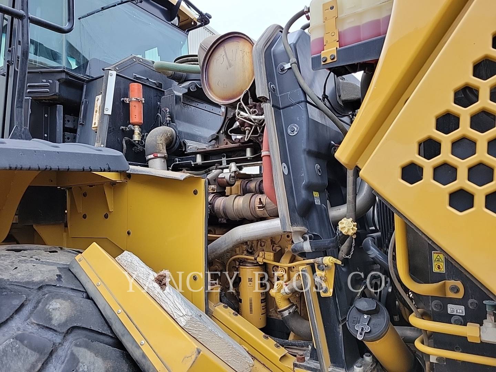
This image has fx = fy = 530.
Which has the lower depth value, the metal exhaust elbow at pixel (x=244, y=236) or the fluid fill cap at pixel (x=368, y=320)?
fluid fill cap
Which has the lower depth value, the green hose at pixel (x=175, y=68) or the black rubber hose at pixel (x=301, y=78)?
black rubber hose
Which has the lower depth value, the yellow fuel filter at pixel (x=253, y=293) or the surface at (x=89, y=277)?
surface at (x=89, y=277)
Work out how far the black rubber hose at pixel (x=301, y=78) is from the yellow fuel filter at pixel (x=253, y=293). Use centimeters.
100
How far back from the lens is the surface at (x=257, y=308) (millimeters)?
2418
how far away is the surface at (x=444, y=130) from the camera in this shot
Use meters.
1.42
